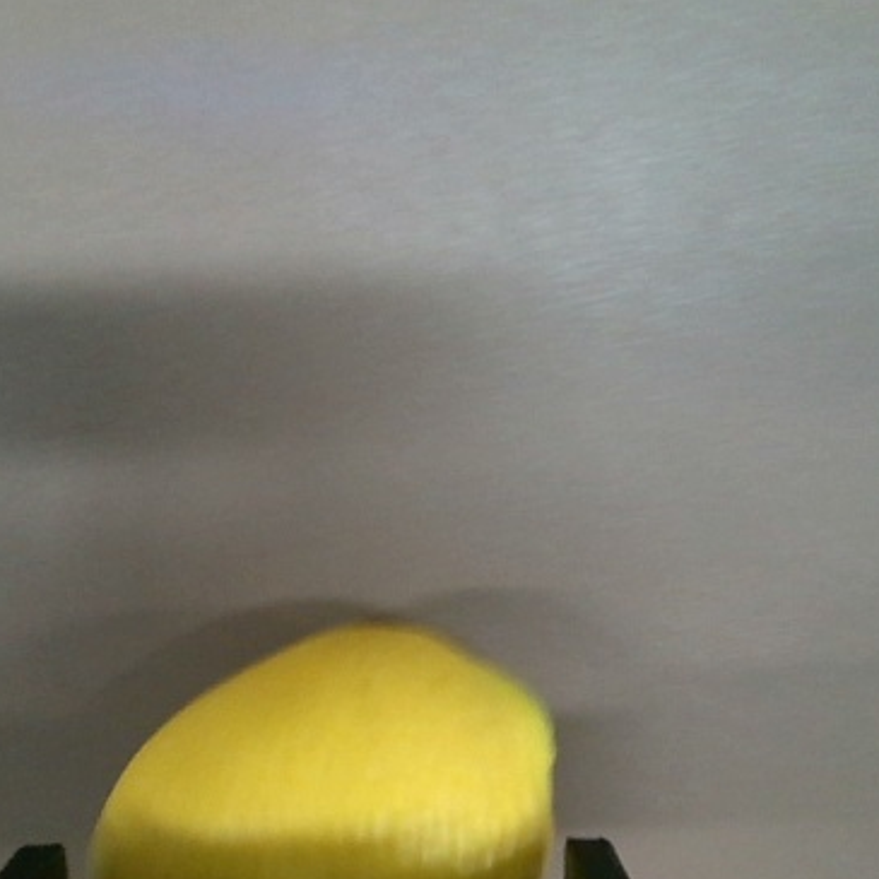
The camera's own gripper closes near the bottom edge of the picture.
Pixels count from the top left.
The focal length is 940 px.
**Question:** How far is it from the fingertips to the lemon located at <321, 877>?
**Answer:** 0.026 meters

